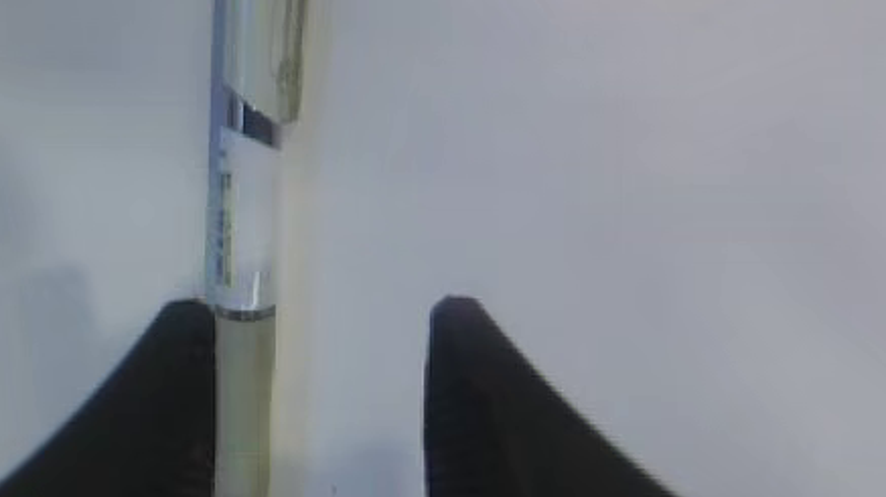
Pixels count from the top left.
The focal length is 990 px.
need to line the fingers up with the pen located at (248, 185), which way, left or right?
left

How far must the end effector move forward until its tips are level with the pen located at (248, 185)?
around 65 mm

